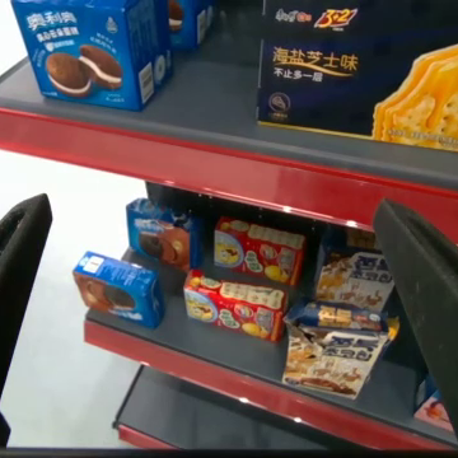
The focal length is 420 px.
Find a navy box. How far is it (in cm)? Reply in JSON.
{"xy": [96, 40], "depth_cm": 32.6}
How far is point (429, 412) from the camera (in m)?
0.54
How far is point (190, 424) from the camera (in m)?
0.92
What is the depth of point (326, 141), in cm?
31.6
